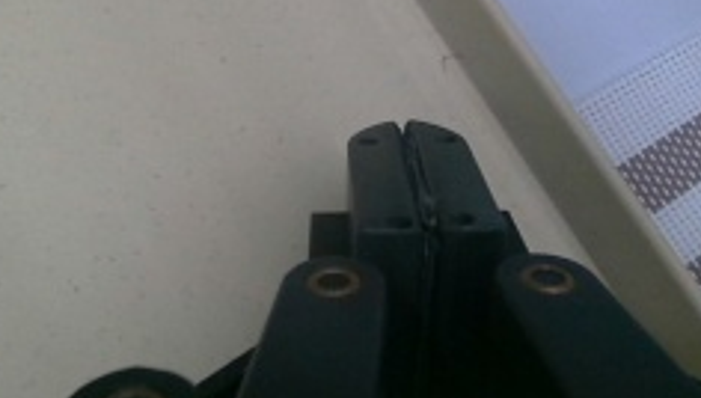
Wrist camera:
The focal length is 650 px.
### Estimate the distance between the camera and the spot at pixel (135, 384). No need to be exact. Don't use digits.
six centimetres

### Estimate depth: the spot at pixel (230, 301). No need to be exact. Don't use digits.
eleven centimetres

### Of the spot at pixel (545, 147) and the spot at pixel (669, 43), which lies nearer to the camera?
the spot at pixel (545, 147)

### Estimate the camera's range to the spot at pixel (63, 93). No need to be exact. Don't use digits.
twelve centimetres

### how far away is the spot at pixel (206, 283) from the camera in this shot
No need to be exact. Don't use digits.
eleven centimetres

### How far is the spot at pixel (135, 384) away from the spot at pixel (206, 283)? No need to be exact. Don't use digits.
five centimetres

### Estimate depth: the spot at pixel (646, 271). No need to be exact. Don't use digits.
ten centimetres

